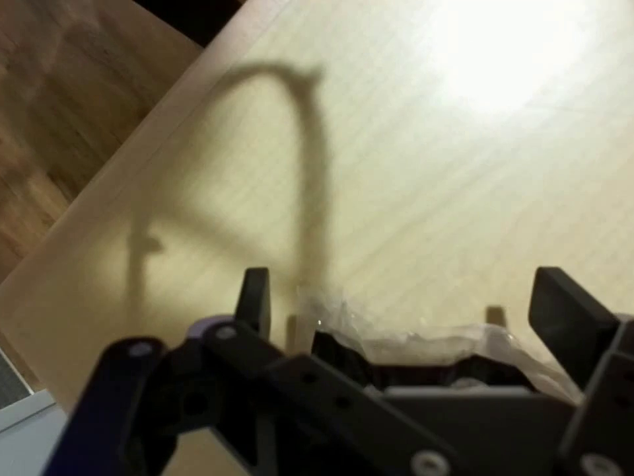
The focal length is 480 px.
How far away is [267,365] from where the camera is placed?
9.7 centimetres

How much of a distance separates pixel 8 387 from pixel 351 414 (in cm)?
149.4

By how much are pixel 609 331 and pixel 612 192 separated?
0.114m

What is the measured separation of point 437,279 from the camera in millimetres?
233

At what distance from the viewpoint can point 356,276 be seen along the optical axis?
242mm

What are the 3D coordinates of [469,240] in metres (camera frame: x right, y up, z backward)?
(0.072, -0.001, -0.229)

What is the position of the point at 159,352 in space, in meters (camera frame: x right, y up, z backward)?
(-0.035, -0.025, -0.107)

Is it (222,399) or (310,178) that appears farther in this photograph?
(310,178)

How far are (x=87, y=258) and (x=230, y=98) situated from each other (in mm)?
125

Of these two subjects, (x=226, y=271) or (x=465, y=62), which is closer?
(x=465, y=62)

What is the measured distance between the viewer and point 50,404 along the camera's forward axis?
108.0 centimetres

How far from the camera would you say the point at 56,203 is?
1202 mm

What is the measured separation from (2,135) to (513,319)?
4.484 ft

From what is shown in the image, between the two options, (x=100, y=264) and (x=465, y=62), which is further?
(x=100, y=264)

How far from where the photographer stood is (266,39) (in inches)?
9.74

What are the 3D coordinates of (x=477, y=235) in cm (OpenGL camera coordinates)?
(7.5, 0.1, -22.8)

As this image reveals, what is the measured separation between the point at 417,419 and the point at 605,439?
30 mm

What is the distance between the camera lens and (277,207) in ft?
0.821

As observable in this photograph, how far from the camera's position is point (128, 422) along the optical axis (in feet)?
0.281

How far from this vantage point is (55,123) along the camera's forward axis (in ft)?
3.881

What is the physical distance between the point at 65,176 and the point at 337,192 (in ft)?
3.751

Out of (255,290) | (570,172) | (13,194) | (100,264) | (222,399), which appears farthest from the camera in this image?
(13,194)

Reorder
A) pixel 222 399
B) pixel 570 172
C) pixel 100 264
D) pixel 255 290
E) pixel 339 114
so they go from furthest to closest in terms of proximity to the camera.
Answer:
pixel 100 264
pixel 339 114
pixel 570 172
pixel 255 290
pixel 222 399
